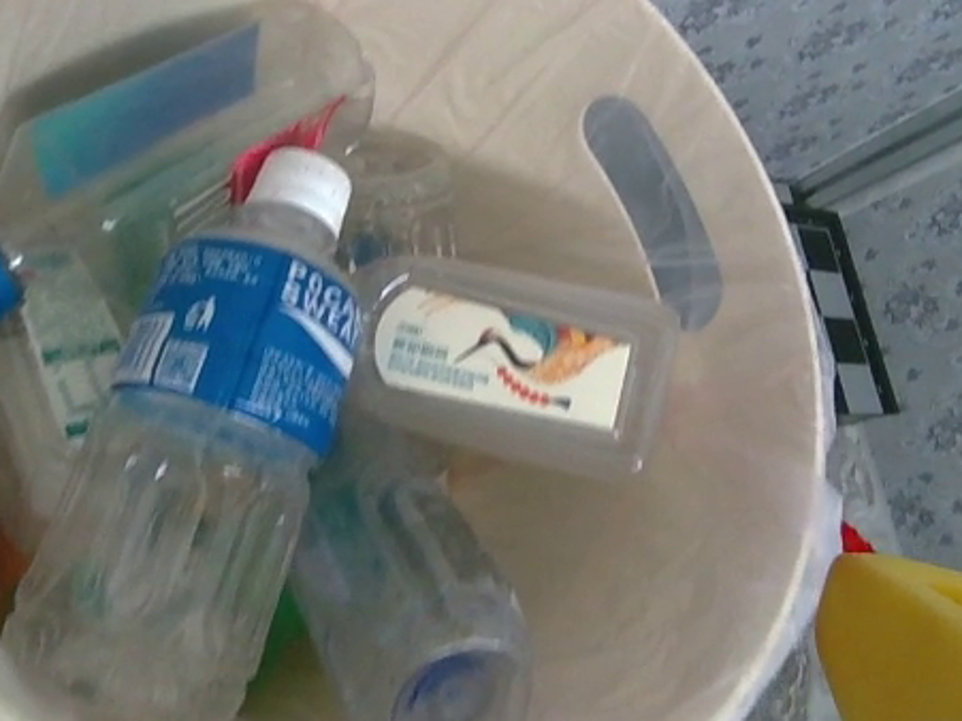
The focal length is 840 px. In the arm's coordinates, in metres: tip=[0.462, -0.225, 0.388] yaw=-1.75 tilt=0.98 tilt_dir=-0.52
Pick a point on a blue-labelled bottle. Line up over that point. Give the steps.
Blue-labelled bottle: pixel (148, 594)
Where the gripper would land: (164, 648)
Gap right in the picture ≈ -0.005 m
Gap up in the picture ≈ 0.011 m
Picture right, in the arm's axes = (cos(yaw), sin(yaw)) = (cos(-1.75), sin(-1.75)) = (-0.178, -0.984)
Picture up, in the arm's axes = (-sin(yaw), cos(yaw)) = (0.984, -0.178)
Move = gap right × picture right + gap up × picture up = -0.005 × (-0.178, -0.984) + 0.011 × (0.984, -0.178) = (0.012, 0.003) m
New position = tip + move = (0.462, -0.225) + (0.012, 0.003) = (0.474, -0.222) m
Length of the move = √(0.012² + 0.003²) = 0.012 m
Lined up before moving (within 0.02 m)? 0.012 < 0.02, so yes
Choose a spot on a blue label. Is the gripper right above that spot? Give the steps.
Blue label: pixel (248, 327)
Where the gripper would land: (164, 648)
Gap right in the picture ≈ 0.011 m
Gap up in the picture ≈ 0.076 m
Picture right, in the arm's axes = (cos(yaw), sin(yaw)) = (cos(-1.75), sin(-1.75)) = (-0.178, -0.984)
Picture up, in the arm's axes = (-sin(yaw), cos(yaw)) = (0.984, -0.178)
Move = gap right × picture right + gap up × picture up = 0.011 × (-0.178, -0.984) + 0.076 × (0.984, -0.178) = (0.073, -0.024) m
New position = tip + move = (0.462, -0.225) + (0.073, -0.024) = (0.535, -0.249) m
Length of the move = √(0.073² + (-0.024)²) = 0.077 m
Lined up (within 0.02 m)? 0.077 ≥ 0.02, so no
